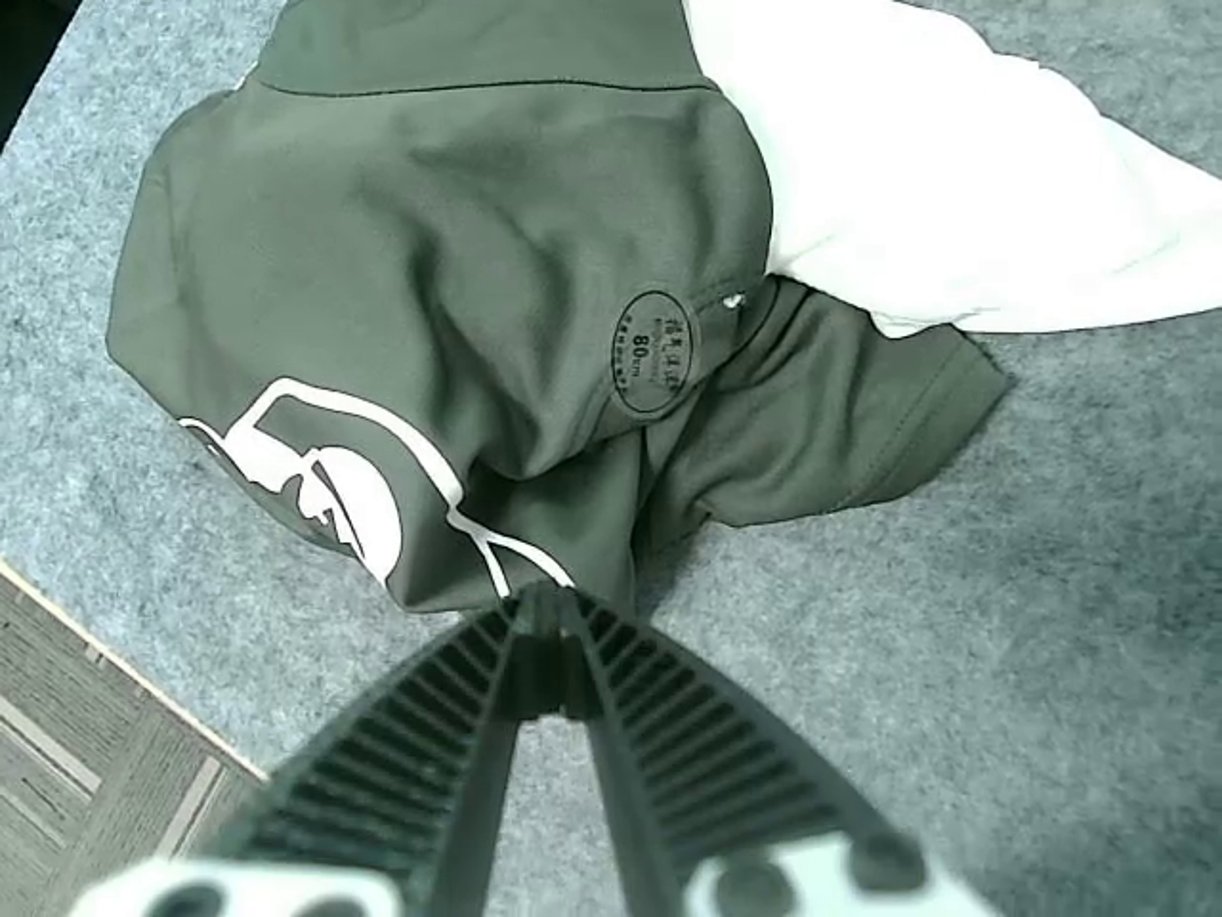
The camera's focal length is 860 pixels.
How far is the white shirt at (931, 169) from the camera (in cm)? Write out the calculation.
Physical size ≈ 12.5 cm
Edges: (768, 169), (1200, 169)
Size in the image = 1200 - 768 = 432 px
Distance = focal length × physical size / size in the image = 860 × 12.5 / 432 = 24.9 cm
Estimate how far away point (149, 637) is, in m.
0.316
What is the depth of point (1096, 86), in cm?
25.9
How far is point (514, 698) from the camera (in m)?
0.116
